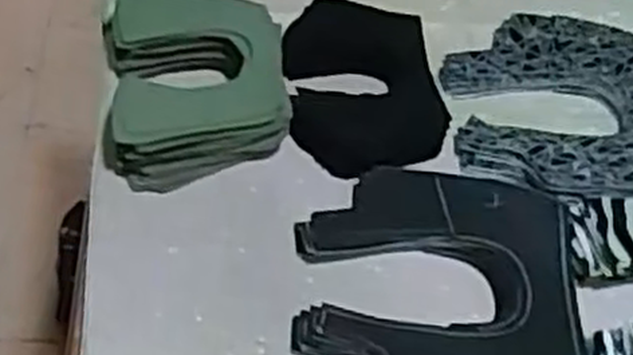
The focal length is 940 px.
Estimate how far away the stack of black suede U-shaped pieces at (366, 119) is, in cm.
77.8
